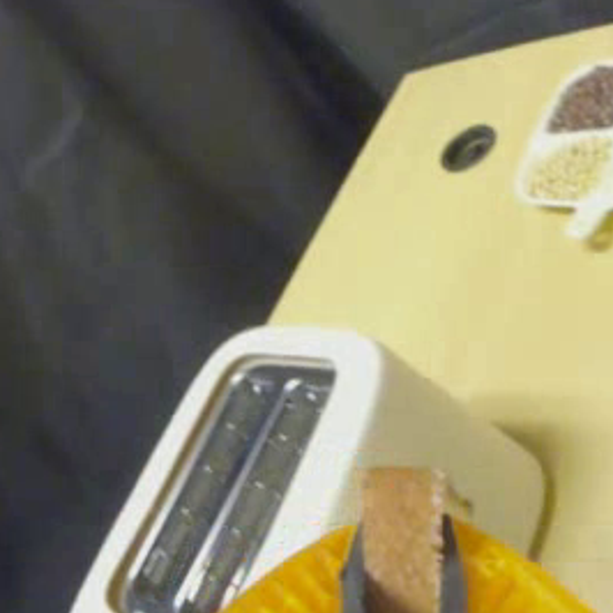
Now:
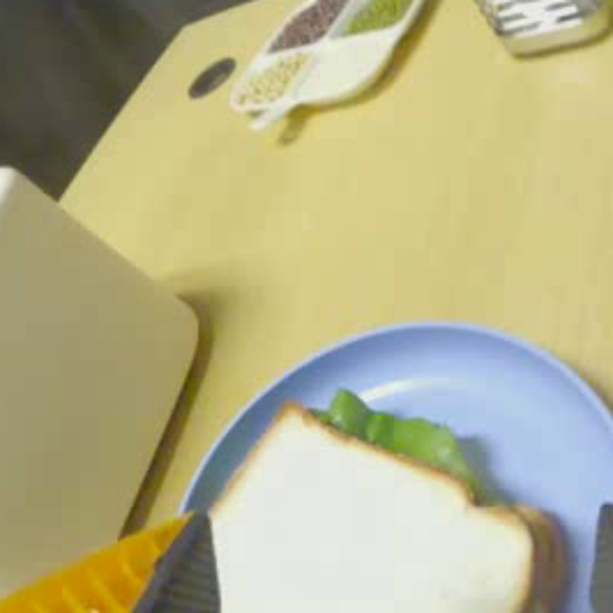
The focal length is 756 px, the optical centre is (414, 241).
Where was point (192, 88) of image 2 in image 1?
[445, 158]
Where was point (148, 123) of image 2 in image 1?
[397, 196]
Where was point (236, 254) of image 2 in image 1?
[565, 384]
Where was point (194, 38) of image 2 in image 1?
[426, 90]
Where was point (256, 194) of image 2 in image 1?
[575, 311]
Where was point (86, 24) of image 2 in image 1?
[294, 67]
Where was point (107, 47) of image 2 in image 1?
[318, 92]
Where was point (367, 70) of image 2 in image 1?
out of view
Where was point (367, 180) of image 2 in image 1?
out of view
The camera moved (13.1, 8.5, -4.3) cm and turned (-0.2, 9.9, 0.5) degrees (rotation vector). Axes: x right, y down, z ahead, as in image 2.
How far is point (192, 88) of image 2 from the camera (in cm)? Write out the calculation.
Same point in image 1: (445, 158)
Lens distortion: too large to triangulate
Depth ≈ 70.5 cm
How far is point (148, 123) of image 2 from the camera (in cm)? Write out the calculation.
Same point in image 1: (397, 196)
Lens distortion: too large to triangulate
Depth ≈ 71.0 cm
